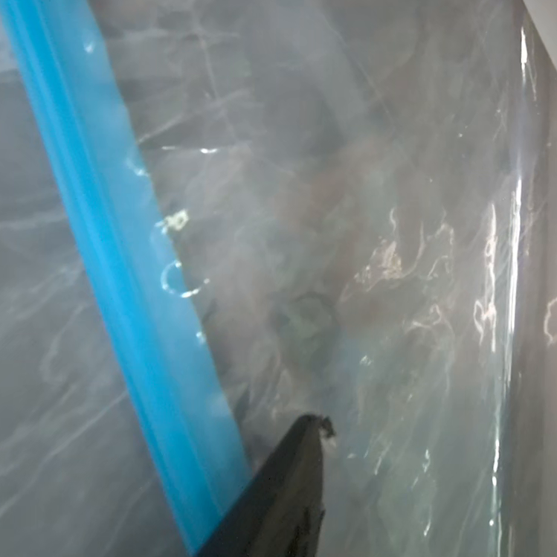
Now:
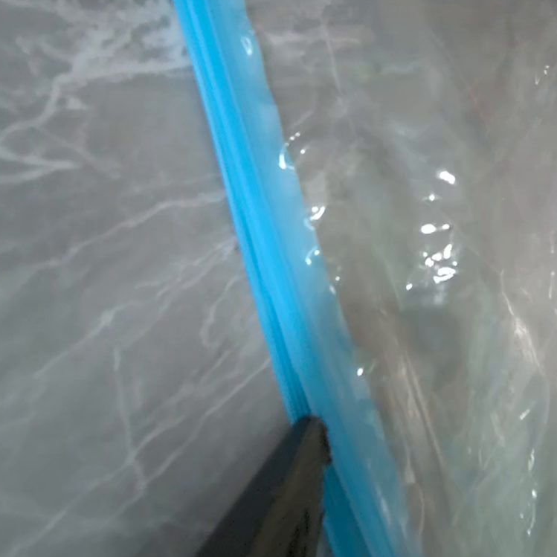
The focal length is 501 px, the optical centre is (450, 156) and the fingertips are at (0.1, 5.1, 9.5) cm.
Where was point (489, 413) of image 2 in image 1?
[389, 420]
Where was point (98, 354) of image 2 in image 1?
out of view
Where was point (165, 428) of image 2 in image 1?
out of view
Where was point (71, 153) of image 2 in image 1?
out of view
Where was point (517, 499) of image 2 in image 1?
[419, 504]
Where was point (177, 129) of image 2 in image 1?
[6, 140]
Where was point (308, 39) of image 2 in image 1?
[176, 34]
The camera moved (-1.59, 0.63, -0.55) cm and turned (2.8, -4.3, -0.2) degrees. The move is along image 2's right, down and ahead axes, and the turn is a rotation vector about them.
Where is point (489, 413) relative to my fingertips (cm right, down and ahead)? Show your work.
Match in image 1: (389, 420)
Lens distortion: small
Without the rotation = (389, 420) rotated by (-2.8, 4.3, 0.2) degrees = (425, 450)
Disparity in x = 425 − 489 = -64 px
Pixels from centre = 425 − 450 = -25 px
Depth = (focal length × move right − pixels from centre × move ahead) ÷ disparity = (501 × (-1.59) − (-25) × (-0.55)) ÷ (-64) = (-796.59 − 13.75) ÷ (-64) = -810.34 ÷ (-64) = 12.7 cm
Right of the camera ≈ 1.0 cm
Down from the camera ≈ 6.1 cm
From the fingertips = (right, down, depth) − fingertips = (1.0, 6.1, 12.7) − (0.1, 5.1, 9.5) = (0.9, 1.0, 3.2) cm
Would closing now pinch that exact spot? no
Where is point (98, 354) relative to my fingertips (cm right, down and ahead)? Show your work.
Match in image 1: out of view, so can't triangulate
Estimated depth ≈ 8.1 cm
Right of the camera ≈ -5.7 cm
Down from the camera ≈ 3.0 cm
From the fingertips = (right, down, depth) − fingertips = (-5.7, 3.0, 8.1) − (0.1, 5.1, 9.5) = (-5.8, -2.1, -1.4) cm
Would closing now pinch that exact spot? no
